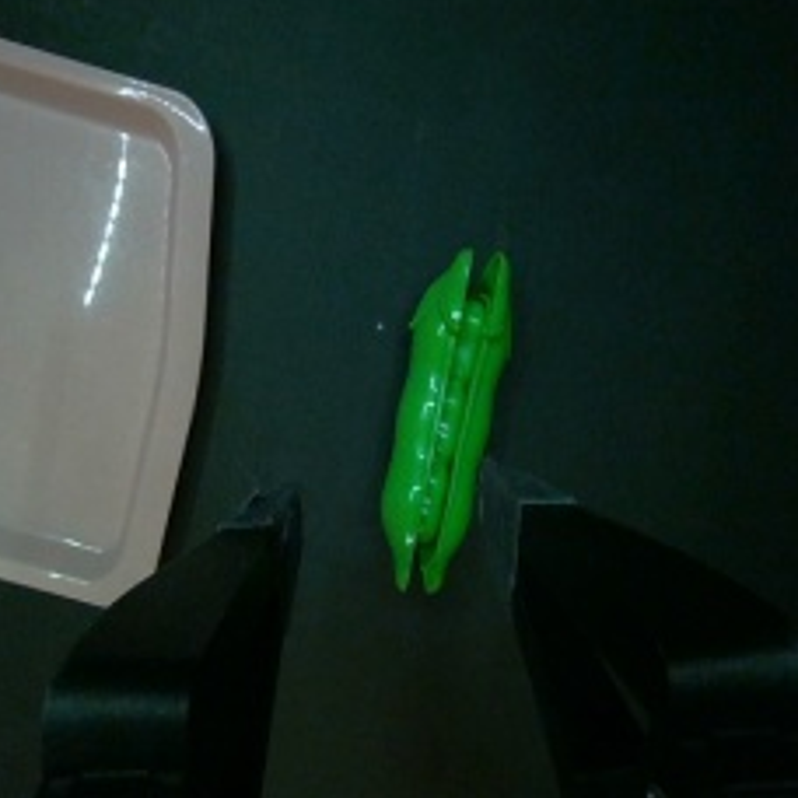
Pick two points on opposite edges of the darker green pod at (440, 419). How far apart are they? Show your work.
True size ~ 3.0 cm
Endpoints: (399, 413), (489, 427)
Size in the image = sqrt((489 - 399)**2 + (427 - 413)**2) = 91 px
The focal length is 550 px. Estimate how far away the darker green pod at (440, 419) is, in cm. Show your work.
Depth = focal length * true size / size in the image = 550 * 3.0 / 91 = 18.1 cm
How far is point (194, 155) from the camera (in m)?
0.200
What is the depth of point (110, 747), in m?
0.070
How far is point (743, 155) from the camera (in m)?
0.191
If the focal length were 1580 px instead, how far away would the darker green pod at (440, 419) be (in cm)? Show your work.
Depth = focal length * true size / size in the image = 1580 * 3.0 / 91 = 52.1 cm
